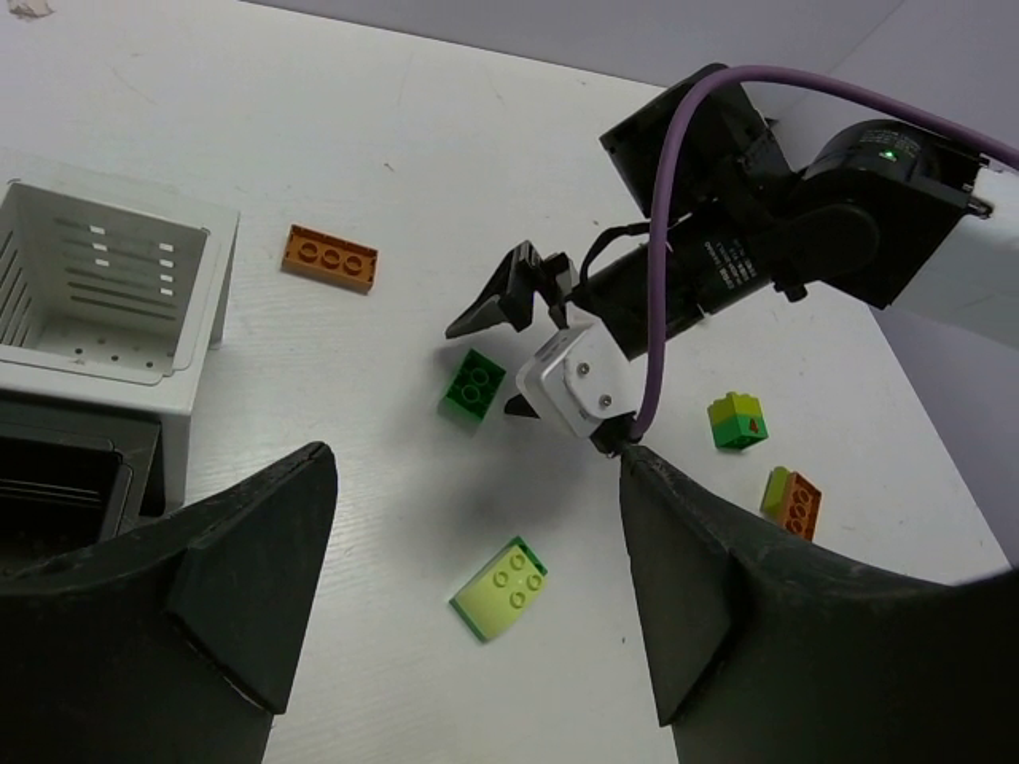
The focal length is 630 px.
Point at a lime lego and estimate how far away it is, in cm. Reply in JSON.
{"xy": [507, 588], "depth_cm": 38.1}
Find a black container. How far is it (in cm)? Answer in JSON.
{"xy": [64, 476], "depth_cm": 25.0}
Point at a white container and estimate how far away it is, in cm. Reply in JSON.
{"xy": [96, 293], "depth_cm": 32.3}
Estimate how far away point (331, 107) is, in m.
0.521
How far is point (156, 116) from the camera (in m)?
0.443
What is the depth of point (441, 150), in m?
0.556
